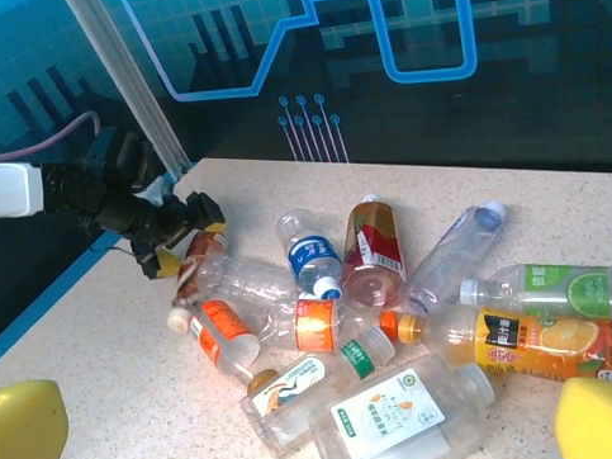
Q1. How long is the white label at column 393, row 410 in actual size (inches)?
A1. It measures roughly 3.3 inches.

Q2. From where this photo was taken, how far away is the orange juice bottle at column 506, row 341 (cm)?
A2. It's about 44.9 centimetres away.

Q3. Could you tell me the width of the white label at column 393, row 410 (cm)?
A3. Around 5.5 centimetres across.

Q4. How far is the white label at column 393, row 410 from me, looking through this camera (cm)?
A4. It's 43.9 centimetres away.

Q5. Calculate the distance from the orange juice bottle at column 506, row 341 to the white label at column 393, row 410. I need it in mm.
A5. Looks like 120 millimetres.

